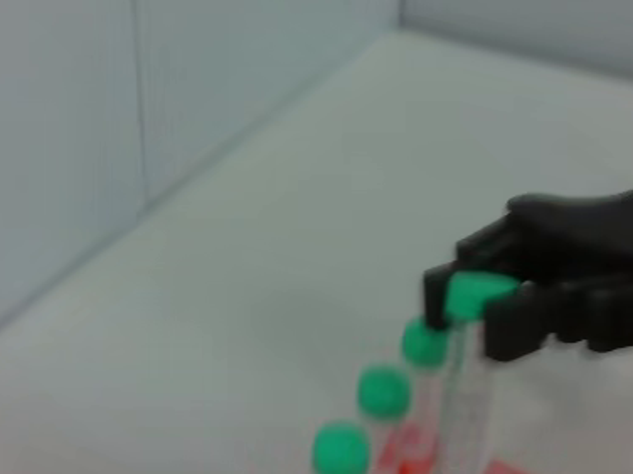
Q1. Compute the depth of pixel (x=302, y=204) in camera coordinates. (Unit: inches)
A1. about 29.4 inches

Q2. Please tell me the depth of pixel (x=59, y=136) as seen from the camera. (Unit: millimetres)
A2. about 592 millimetres

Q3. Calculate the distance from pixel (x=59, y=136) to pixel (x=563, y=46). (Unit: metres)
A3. about 0.487 metres

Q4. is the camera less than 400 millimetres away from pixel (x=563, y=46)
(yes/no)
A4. no

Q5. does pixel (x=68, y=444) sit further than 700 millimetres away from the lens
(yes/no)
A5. no

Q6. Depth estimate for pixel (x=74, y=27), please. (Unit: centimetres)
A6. about 57.0 centimetres

